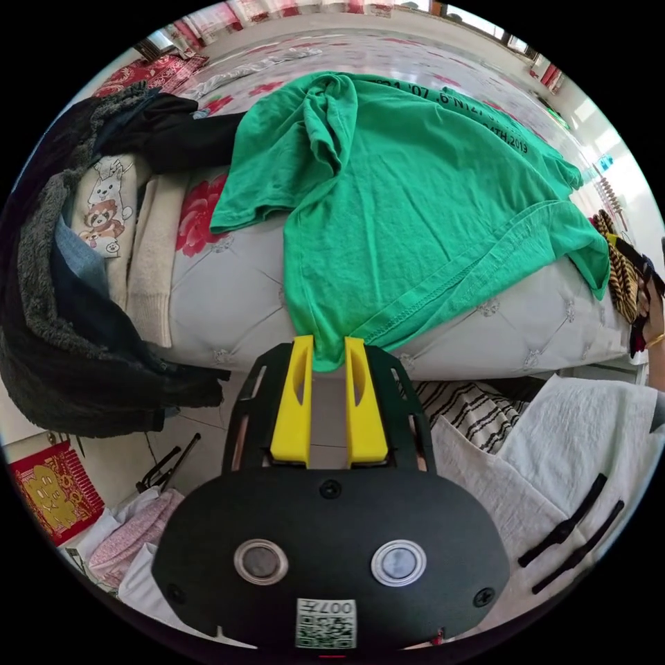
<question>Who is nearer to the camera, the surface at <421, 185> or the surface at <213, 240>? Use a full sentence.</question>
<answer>The nearer to the camera, of the surface at <421, 185> and the surface at <213, 240>, is the surface at <421, 185>.</answer>
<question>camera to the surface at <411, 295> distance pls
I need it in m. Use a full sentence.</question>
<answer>The surface at <411, 295> lies at roughly 0.160 m from the camera.</answer>
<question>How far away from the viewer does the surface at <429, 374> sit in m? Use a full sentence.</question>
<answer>From the viewpoint of this photo, the surface at <429, 374> is 0.190 m away.</answer>
